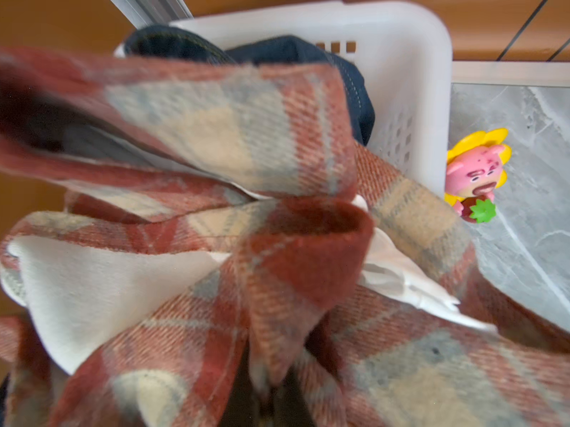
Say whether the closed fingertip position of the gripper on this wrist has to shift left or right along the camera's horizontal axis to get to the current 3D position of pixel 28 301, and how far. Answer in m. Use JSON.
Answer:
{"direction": "left", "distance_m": 0.109}

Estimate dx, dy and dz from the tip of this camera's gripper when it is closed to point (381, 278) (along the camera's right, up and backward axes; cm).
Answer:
(4.8, 2.4, -1.0)

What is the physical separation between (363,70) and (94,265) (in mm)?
200

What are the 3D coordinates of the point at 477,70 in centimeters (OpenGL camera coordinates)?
(18.0, 12.6, -23.9)

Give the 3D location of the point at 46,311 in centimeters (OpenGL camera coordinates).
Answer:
(-10.9, -4.2, -10.1)

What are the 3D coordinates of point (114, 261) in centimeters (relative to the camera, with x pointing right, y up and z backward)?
(-8.1, -2.1, -10.8)

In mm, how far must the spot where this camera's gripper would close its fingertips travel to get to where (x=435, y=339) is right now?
66

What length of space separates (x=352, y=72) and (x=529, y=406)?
172mm

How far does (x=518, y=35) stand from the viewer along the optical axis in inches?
8.79

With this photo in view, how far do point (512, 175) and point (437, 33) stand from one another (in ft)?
0.467

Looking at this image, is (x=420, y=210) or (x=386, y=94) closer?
(x=420, y=210)

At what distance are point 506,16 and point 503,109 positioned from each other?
69 mm

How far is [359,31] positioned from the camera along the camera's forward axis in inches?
6.06

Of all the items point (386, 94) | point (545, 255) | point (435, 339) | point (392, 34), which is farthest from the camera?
point (545, 255)

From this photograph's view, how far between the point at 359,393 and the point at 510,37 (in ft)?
0.980

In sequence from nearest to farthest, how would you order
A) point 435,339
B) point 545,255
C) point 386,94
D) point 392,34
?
point 435,339 < point 392,34 < point 386,94 < point 545,255

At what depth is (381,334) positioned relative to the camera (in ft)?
0.337

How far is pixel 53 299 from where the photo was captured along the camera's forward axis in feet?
0.334

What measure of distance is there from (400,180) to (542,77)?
21.5 cm

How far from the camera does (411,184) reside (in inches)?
4.65

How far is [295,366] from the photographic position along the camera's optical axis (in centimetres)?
7.9

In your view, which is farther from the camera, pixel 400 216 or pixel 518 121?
pixel 518 121

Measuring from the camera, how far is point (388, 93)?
17.3 centimetres

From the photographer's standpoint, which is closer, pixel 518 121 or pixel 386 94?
pixel 386 94

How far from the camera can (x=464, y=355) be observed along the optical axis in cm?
9.4

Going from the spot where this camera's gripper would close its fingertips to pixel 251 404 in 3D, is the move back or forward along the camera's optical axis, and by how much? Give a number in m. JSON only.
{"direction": "back", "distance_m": 0.033}

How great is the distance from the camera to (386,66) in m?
0.162
